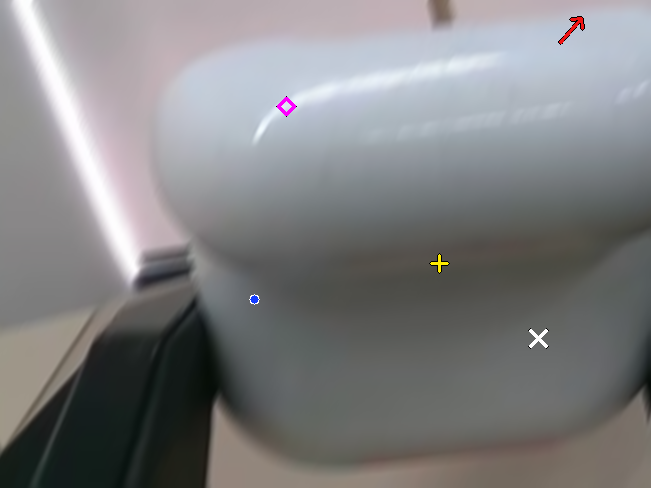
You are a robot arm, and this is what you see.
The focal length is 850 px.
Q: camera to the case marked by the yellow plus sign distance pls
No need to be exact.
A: I'd say 8 cm.
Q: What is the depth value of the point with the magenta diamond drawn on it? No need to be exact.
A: 7 cm.
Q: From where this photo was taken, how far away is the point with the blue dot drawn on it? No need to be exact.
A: It's roughly 8 cm from the lens.
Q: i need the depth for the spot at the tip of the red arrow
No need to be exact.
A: The camera is 7 cm from the spot at the tip of the red arrow.
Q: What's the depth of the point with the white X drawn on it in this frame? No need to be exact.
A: 9 cm or so.
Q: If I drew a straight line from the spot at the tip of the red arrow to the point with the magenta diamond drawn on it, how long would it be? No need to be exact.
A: ~3 cm
